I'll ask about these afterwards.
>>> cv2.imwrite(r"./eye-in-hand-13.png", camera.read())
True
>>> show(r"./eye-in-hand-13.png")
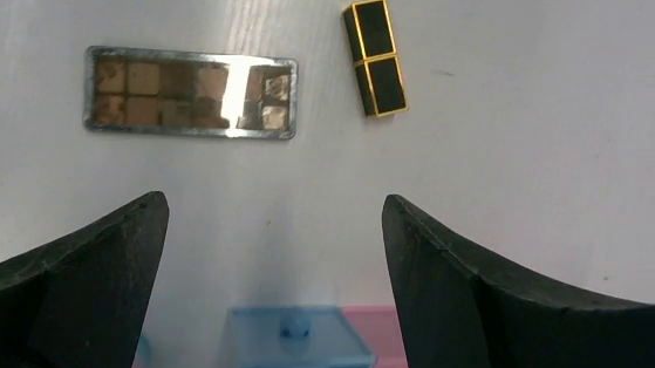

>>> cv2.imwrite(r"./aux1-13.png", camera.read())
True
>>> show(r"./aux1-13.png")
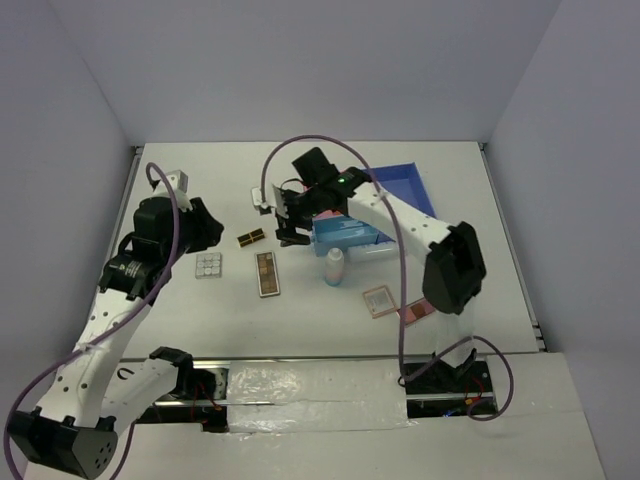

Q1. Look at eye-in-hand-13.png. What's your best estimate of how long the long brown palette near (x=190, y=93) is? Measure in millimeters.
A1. 131

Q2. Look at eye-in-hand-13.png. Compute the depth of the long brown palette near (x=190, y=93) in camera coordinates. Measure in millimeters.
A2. 289

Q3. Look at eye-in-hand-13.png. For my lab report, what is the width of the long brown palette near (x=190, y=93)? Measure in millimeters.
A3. 52

